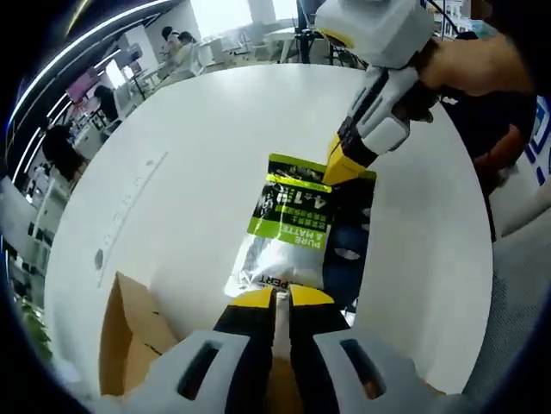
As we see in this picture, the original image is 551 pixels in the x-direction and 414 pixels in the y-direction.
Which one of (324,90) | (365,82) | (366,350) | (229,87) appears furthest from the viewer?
(229,87)

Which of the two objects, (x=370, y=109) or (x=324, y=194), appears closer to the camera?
(x=370, y=109)

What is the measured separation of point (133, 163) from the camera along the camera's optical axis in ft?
0.98

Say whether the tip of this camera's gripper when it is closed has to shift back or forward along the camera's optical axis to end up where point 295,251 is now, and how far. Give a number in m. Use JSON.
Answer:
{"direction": "forward", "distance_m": 0.036}

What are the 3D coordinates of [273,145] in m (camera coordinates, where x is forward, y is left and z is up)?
(0.245, 0.012, 0.084)

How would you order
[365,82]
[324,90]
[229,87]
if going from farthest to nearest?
[229,87]
[324,90]
[365,82]

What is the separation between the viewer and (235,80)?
42.4 cm

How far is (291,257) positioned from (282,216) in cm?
4.1

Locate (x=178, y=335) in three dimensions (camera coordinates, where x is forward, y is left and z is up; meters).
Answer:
(0.131, 0.109, -0.136)

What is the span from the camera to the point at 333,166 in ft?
0.50

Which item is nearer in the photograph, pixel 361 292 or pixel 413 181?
pixel 361 292

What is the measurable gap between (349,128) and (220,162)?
0.583ft

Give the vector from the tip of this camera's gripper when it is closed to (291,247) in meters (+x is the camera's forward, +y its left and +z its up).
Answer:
(0.038, -0.011, 0.012)

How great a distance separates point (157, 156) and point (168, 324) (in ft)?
0.97

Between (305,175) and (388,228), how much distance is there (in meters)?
0.10

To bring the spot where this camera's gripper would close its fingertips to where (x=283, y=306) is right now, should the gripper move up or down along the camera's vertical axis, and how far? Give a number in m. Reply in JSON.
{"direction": "down", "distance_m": 0.038}

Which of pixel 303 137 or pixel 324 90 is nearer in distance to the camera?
pixel 303 137

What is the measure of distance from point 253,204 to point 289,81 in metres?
0.34

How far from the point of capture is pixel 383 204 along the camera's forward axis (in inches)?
7.03

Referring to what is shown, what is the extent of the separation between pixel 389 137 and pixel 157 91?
1027 mm

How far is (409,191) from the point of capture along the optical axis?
18.2 centimetres

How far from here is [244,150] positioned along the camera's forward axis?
0.815 ft

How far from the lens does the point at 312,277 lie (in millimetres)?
147

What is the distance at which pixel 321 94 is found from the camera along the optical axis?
314mm

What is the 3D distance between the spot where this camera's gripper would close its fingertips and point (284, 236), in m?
0.05

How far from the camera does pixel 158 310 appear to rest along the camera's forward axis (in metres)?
0.15

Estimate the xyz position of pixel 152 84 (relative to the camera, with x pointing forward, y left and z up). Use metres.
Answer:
(2.506, 2.802, 2.624)
